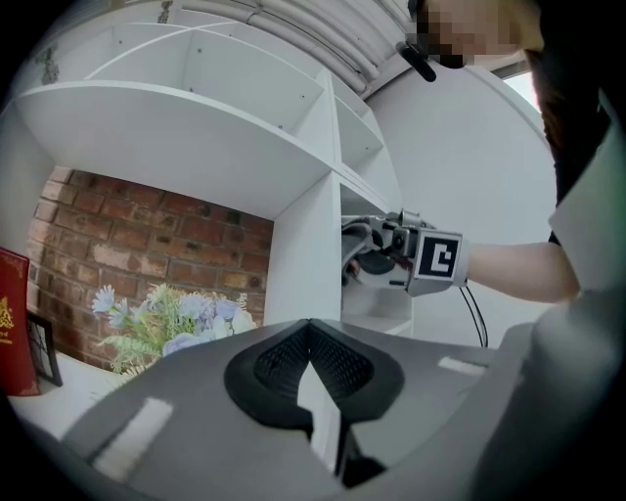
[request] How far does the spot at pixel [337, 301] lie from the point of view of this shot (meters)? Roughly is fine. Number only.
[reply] 0.17
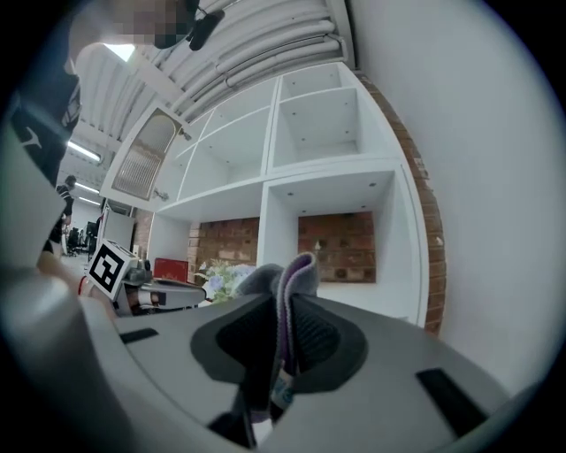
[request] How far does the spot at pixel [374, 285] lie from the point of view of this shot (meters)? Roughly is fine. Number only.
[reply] 0.34
